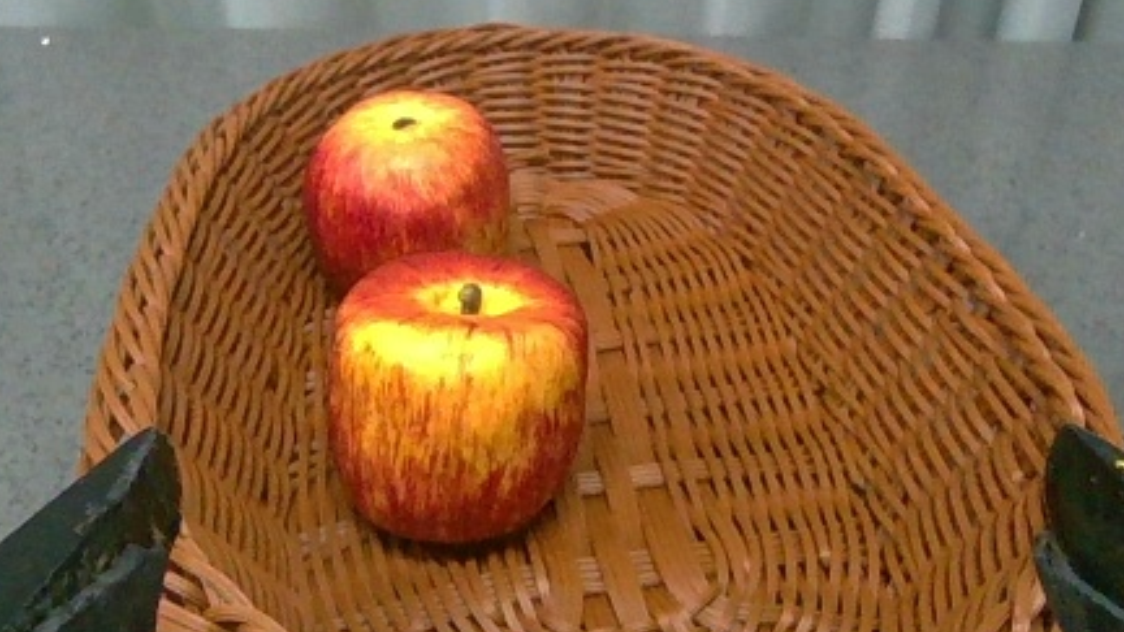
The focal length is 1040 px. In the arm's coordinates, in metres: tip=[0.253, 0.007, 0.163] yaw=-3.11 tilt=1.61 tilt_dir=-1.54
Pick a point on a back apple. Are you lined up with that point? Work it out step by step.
Back apple: pixel (407, 178)
Spot straight below the gripper: below the image
Offset right in the image ≈ -0.037 m
Offset up in the image ≈ 0.220 m
Image right, in the arm's axes = (cos(yaw), sin(yaw)) = (cos(-3.11), sin(-3.11)) = (-1.000, -0.032)
Image up, in the arm's axes = (-sin(yaw), cos(yaw)) = (0.032, -1.000)
Move = offset right · image right + offset up · image up = -0.037 · (-1.000, -0.032) + 0.220 · (0.032, -1.000) = (0.044, -0.219) m
New position = tip + move = (0.253, 0.007) + (0.044, -0.219) = (0.297, -0.212) m
Distance to move = √(0.044² + (-0.219)²) = 0.223 m
Lined up (within 0.02 m)? 0.223 ≥ 0.02, so no
